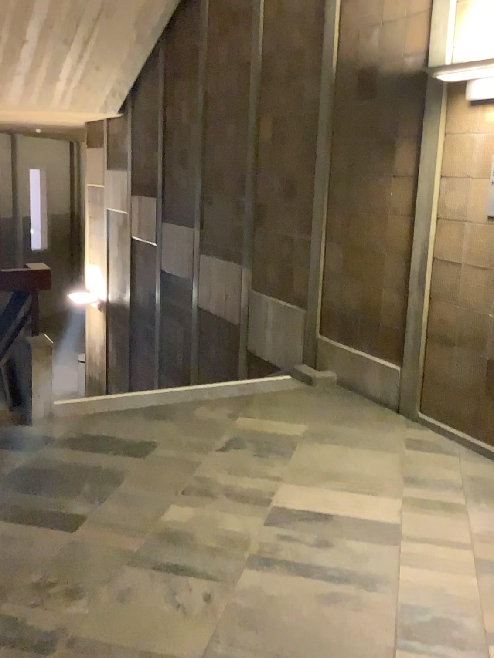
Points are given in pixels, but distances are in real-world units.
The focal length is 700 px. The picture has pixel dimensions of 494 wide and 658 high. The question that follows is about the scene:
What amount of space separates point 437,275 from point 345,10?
2.03 m

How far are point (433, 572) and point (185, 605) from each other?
3.28 ft

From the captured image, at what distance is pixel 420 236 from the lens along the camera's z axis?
4.38m

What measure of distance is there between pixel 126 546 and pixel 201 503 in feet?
1.60

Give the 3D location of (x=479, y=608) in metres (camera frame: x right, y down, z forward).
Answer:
(0.85, 1.02, 2.60)

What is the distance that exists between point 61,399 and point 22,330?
64 centimetres

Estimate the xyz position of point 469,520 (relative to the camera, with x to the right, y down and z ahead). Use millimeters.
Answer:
(1026, 879, 3253)

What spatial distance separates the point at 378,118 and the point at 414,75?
0.43 m

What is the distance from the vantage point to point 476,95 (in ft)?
12.7

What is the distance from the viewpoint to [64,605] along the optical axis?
8.28ft

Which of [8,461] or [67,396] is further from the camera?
[67,396]

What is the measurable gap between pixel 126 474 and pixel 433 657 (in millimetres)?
1770

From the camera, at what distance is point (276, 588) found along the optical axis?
2.67m

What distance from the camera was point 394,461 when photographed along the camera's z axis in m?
3.88

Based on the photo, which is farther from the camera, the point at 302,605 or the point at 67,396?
the point at 67,396

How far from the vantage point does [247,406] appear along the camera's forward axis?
4.68 meters

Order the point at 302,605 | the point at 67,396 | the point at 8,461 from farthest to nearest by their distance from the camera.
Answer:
the point at 67,396 → the point at 8,461 → the point at 302,605

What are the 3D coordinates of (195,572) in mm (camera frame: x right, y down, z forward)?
(-201, 941, 2754)

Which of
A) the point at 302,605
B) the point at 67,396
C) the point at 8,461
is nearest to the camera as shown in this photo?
the point at 302,605

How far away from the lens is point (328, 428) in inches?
170

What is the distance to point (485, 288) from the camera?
13.0ft

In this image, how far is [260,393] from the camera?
497 centimetres
